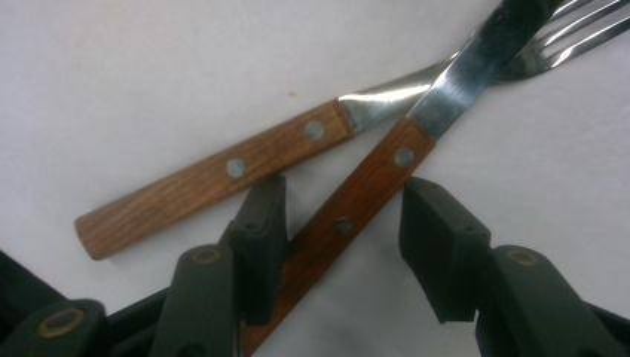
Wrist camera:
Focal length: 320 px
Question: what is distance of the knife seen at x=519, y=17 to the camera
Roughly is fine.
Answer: About 0.09 m.

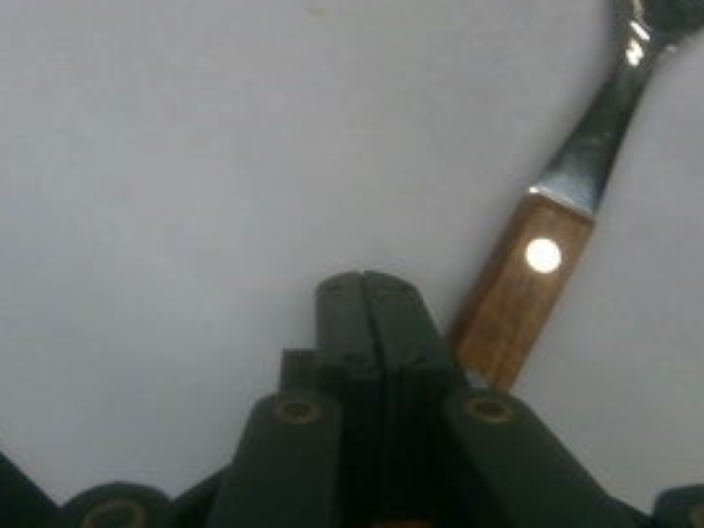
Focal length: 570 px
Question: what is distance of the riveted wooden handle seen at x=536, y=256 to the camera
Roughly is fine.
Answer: About 0.11 m.

